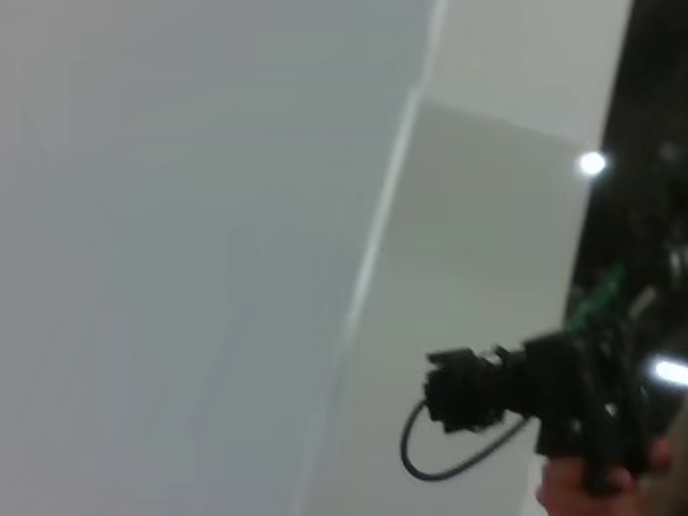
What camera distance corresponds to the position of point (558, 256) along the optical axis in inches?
77.28

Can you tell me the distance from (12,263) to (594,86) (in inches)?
58.21

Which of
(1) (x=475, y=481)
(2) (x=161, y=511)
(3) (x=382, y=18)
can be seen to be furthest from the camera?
(1) (x=475, y=481)

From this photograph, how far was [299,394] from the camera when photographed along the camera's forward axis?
80.1 cm

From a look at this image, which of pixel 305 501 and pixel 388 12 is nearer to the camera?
pixel 305 501

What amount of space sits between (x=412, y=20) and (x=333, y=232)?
184 mm

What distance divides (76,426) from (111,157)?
0.189 meters

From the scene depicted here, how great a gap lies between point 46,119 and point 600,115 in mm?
1403

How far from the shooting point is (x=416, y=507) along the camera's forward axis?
1.779 meters

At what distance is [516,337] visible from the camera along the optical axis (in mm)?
1902

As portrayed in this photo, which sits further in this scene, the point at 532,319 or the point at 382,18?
the point at 532,319

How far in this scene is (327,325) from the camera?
32.23 inches

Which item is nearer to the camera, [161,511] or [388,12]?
[161,511]

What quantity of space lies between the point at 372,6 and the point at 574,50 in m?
1.282

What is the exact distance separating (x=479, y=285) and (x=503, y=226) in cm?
11.5

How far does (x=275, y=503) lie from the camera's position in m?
0.776

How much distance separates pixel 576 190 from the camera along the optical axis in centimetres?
201.3

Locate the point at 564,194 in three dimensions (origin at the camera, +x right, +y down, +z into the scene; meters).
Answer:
(0.368, -0.106, 2.007)

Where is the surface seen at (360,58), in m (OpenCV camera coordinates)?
(0.012, -0.148, 0.892)

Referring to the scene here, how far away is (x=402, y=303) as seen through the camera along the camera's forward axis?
189.6cm

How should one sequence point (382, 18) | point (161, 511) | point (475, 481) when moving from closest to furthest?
point (161, 511) → point (382, 18) → point (475, 481)

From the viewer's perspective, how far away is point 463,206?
1.974 m

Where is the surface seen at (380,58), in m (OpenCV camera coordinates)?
(0.027, -0.148, 0.895)
